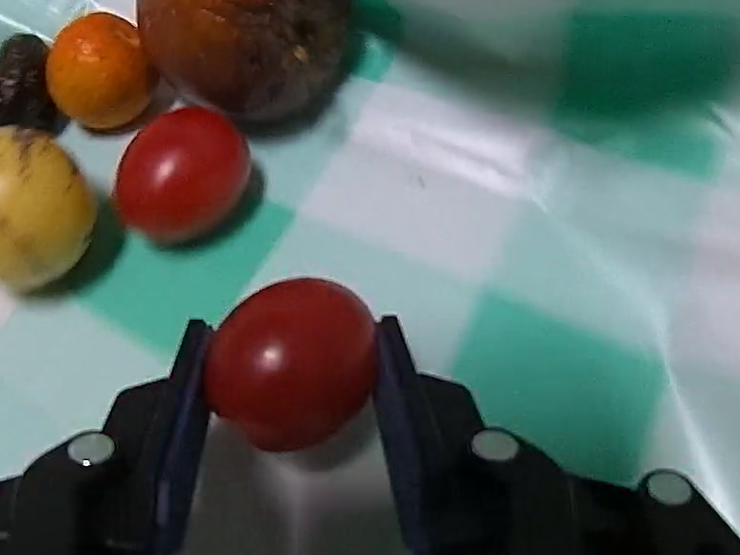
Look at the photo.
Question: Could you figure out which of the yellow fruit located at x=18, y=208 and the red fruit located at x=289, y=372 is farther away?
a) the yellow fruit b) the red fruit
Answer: a

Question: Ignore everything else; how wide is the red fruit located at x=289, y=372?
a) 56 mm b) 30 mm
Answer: b

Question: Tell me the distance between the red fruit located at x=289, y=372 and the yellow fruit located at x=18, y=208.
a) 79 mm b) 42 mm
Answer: a

